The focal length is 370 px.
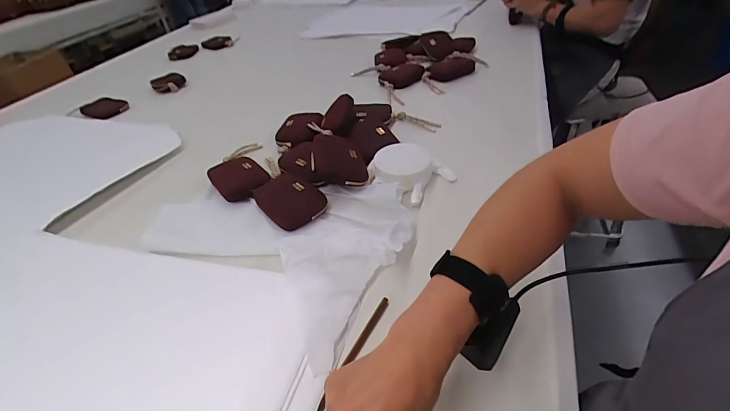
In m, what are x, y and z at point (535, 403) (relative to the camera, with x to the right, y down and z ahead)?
(0.157, 0.182, 0.343)

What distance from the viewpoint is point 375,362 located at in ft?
0.995

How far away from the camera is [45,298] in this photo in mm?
482

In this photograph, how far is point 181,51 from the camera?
1.455m

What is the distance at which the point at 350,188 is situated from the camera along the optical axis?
592 mm

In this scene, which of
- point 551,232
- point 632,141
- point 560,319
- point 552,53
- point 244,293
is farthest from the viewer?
point 552,53

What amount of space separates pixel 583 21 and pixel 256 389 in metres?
1.125

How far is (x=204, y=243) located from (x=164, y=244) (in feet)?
0.188

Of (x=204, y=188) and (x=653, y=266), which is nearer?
(x=653, y=266)

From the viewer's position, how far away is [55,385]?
41.0cm

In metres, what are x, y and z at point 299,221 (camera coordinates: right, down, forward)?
(-0.096, 0.024, 0.544)

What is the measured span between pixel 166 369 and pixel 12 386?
173mm

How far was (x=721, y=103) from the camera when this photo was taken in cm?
23.2

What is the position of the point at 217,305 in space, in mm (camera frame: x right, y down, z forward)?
(-176, 119, 446)

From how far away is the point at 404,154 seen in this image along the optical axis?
64.8cm

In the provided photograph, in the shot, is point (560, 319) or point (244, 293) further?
point (244, 293)

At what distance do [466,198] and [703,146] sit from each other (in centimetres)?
35.3

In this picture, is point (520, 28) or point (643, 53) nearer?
point (520, 28)

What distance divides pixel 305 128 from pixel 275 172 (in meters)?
0.140

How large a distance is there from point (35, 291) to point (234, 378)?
0.318 meters

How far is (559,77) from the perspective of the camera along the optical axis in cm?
109.8

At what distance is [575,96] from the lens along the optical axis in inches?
46.01

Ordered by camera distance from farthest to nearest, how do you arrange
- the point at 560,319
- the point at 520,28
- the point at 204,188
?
the point at 520,28 > the point at 204,188 > the point at 560,319
